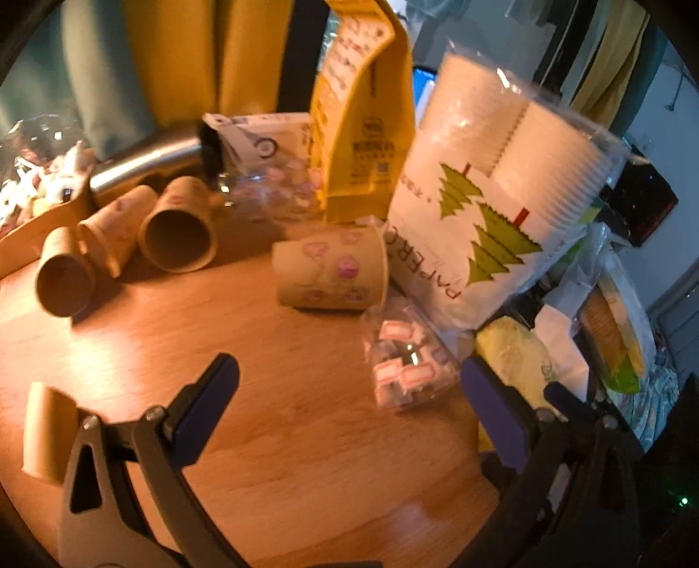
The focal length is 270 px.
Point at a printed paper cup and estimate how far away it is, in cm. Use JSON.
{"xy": [330, 272], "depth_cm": 19.4}
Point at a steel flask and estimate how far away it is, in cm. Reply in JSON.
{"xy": [144, 164], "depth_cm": 21.4}
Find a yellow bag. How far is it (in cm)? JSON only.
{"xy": [362, 109], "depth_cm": 20.5}
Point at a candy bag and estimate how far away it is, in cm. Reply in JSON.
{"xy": [406, 367], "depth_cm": 16.8}
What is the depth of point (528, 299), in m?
0.29
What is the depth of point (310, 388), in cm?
19.8
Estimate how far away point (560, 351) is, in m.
0.17
